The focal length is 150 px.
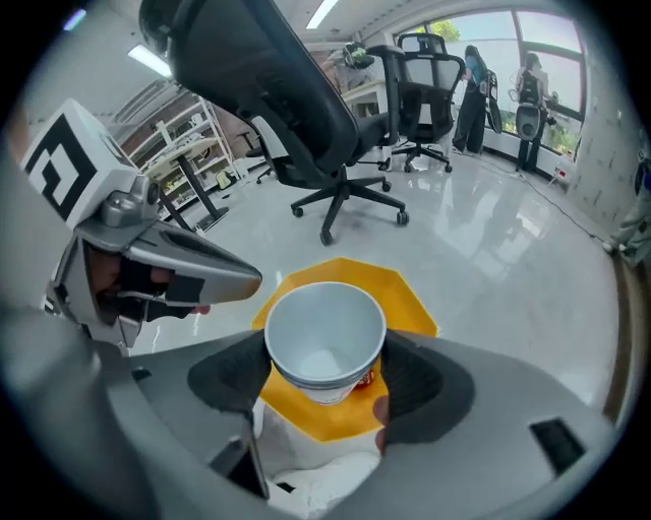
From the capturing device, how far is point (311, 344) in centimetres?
11.1

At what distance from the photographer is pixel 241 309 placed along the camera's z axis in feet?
1.904

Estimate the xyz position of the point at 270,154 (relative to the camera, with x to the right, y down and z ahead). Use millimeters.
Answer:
(-204, -382, 493)

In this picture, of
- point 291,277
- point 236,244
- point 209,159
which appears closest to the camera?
point 291,277

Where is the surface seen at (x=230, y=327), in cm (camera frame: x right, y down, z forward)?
(-37.9, 28.3, 52.8)

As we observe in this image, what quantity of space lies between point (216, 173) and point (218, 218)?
8.464ft

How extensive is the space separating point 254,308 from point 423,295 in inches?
24.58

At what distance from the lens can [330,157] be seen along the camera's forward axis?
16.67 inches

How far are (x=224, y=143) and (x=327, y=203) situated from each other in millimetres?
3497

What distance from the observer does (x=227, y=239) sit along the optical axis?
1045 mm

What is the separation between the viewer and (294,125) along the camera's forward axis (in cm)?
35.4

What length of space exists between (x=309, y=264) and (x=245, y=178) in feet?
10.579

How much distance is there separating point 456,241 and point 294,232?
820mm

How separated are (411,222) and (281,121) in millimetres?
694

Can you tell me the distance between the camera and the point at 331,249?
698 millimetres

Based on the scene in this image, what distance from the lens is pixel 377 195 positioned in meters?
0.705

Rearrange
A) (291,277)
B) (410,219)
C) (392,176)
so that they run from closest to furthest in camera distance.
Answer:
(291,277)
(410,219)
(392,176)

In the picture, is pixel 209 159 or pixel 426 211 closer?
pixel 426 211

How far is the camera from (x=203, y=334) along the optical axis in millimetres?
527

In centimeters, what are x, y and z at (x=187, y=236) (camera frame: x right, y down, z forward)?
(-12.8, -2.0, 11.5)

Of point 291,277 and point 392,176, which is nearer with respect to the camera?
point 291,277

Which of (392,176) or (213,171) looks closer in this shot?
(392,176)

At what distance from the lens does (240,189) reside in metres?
2.159
